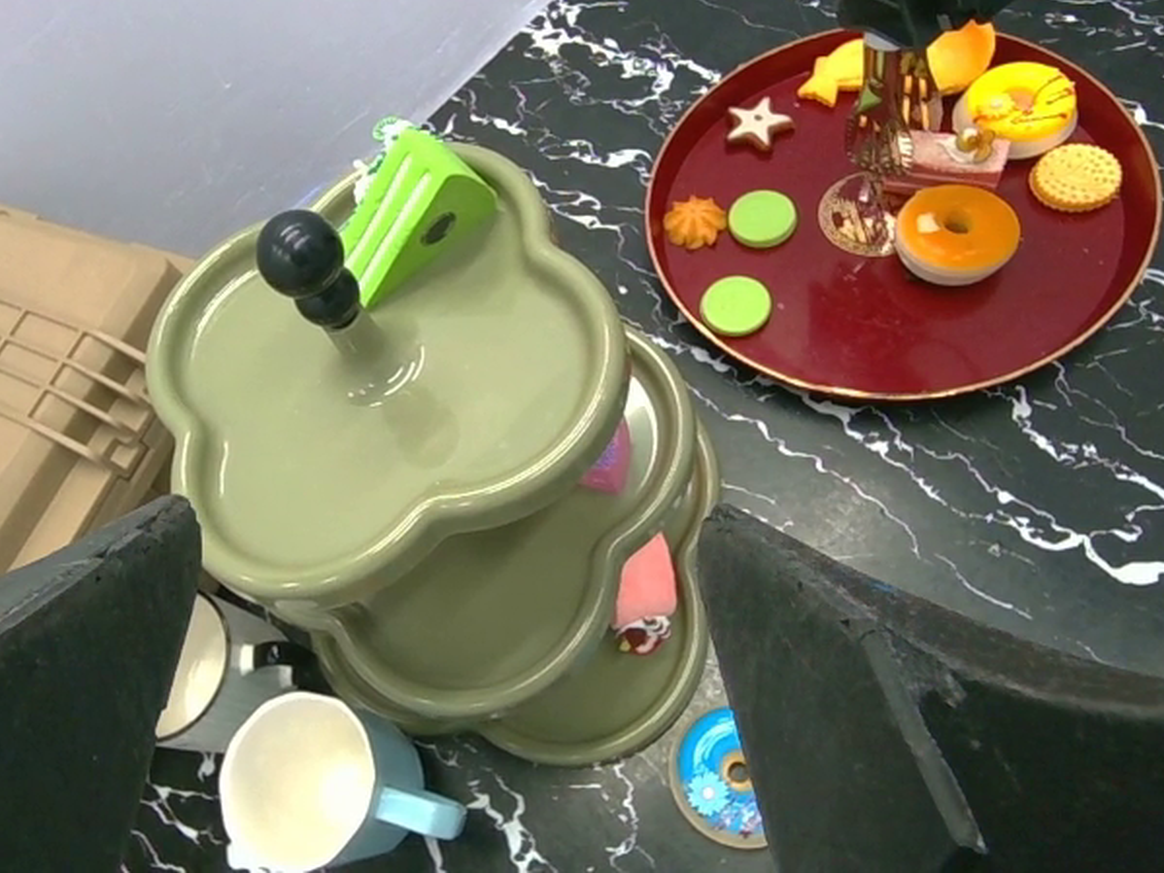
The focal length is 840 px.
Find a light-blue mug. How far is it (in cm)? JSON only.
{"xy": [327, 800], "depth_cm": 40.3}
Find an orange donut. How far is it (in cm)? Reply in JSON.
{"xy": [957, 220], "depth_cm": 51.6}
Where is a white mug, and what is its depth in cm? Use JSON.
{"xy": [241, 663], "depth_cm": 47.2}
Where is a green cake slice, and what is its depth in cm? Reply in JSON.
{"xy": [430, 203], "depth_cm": 31.5}
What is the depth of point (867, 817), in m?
0.09
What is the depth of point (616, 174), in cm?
64.7
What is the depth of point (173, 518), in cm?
13.5
